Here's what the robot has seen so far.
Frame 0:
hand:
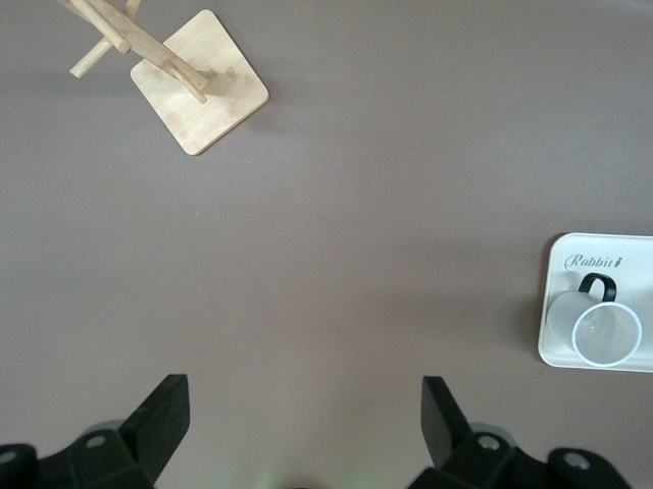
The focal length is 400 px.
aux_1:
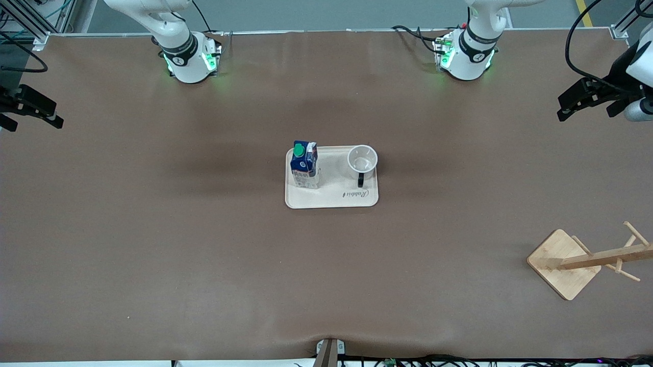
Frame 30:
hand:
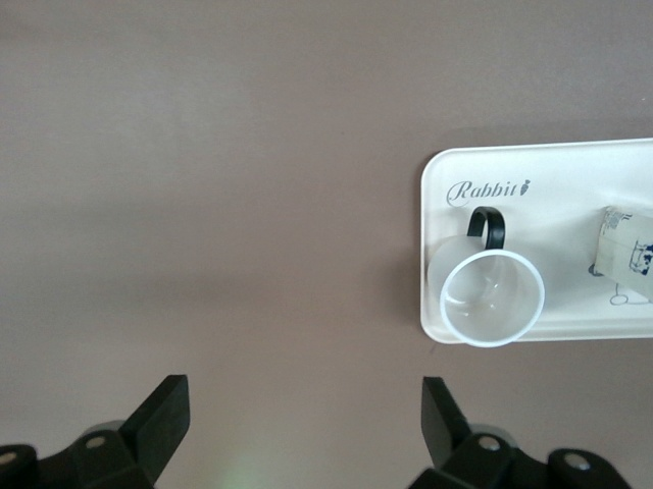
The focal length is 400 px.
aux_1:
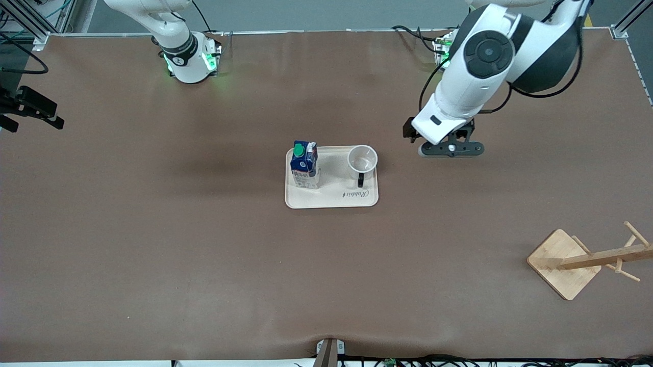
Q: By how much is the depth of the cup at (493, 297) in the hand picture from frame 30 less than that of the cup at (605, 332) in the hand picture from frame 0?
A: 16.9 cm
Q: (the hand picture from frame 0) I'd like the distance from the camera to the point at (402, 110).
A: 60.5 cm
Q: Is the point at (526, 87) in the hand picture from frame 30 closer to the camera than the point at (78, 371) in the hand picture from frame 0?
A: yes
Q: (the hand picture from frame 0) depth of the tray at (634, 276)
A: 62.5 cm
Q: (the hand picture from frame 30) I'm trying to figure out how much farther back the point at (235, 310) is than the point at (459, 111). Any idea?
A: 6.8 cm
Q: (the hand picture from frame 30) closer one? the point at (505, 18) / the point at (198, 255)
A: the point at (505, 18)
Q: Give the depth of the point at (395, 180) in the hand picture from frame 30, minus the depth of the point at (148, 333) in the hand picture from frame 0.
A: -24.9 cm
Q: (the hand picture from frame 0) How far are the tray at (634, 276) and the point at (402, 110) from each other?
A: 45.4 cm
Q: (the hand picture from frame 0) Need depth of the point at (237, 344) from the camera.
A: 67.2 cm
